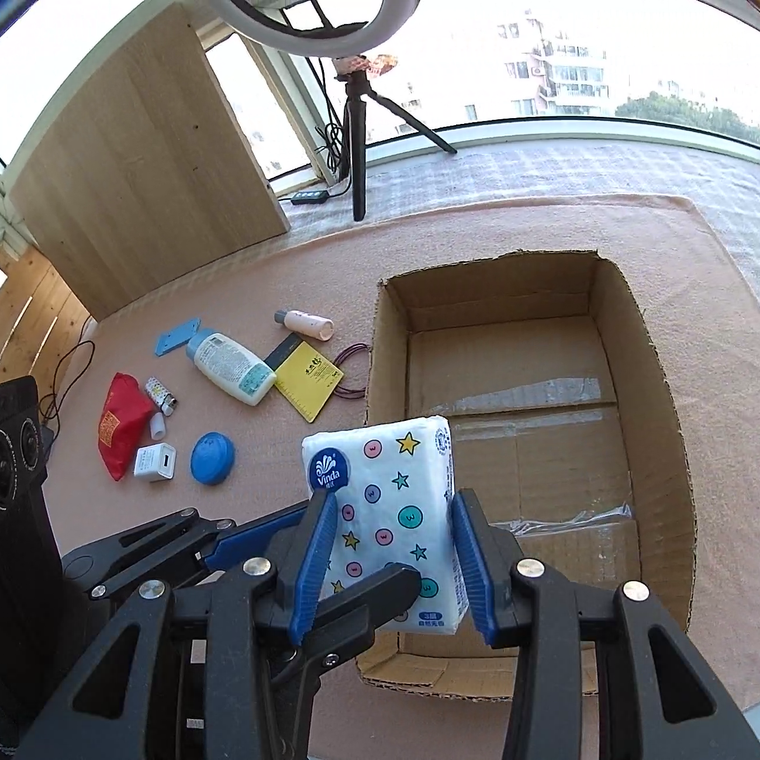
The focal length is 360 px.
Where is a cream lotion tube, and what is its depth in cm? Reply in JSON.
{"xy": [223, 360], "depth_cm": 32.7}
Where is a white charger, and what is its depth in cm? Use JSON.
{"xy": [155, 463], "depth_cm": 30.6}
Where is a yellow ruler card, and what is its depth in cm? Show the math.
Location: (307, 378)
Endpoints: (284, 395), (320, 354)
Apparent size = √((320 - 284)² + (395 - 354)²) = 55 px
True size ≈ 4.9 cm
Depth = focal length · true size / apparent size = 360 · 4.9 / 55 = 32.1 cm
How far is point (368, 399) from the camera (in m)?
0.208
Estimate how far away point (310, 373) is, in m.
0.313
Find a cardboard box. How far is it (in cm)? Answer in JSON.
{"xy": [535, 352], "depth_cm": 25.3}
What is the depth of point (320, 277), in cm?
37.4
